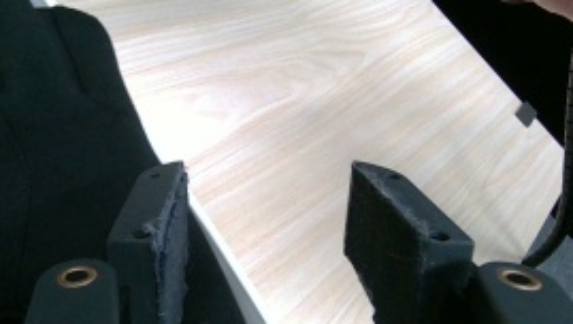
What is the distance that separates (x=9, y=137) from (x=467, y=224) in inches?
14.76

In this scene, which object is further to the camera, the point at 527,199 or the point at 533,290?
the point at 527,199

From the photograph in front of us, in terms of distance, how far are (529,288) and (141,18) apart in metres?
0.323

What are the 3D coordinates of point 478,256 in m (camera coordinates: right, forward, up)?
(0.155, 0.400, -0.078)

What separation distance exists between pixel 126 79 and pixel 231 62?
0.091m

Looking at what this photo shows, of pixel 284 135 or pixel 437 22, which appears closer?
pixel 284 135

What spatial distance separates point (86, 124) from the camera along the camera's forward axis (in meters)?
0.143

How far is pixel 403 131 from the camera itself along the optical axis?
437 mm

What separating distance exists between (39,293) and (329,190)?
0.964ft

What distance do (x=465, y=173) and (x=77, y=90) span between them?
1.276ft

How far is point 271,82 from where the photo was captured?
37.3cm

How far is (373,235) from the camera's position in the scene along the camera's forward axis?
0.093 metres

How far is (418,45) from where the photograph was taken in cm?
53.7

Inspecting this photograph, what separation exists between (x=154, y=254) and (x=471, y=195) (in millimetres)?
415

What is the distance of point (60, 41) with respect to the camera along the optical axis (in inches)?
5.97

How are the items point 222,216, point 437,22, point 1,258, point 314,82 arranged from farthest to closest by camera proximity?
point 437,22 → point 314,82 → point 222,216 → point 1,258

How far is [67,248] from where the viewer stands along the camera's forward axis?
5.08 inches

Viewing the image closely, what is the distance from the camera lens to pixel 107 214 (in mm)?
137

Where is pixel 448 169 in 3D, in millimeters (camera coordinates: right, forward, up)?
(145, 444, -7)

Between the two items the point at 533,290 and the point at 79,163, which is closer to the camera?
the point at 533,290

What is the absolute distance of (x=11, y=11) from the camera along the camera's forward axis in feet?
0.475

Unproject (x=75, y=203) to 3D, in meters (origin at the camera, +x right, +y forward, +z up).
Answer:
(-0.065, 0.134, -0.013)

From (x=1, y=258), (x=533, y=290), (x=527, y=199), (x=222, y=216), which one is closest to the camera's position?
(x=533, y=290)
